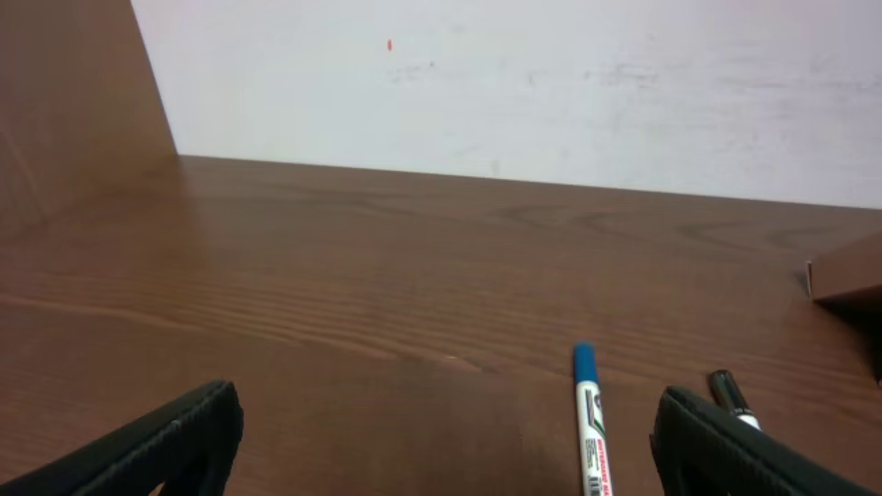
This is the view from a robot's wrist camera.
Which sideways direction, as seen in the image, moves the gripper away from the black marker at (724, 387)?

left

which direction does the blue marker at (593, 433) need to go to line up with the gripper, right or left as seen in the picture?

left

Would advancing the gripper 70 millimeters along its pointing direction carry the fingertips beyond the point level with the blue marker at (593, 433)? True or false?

false

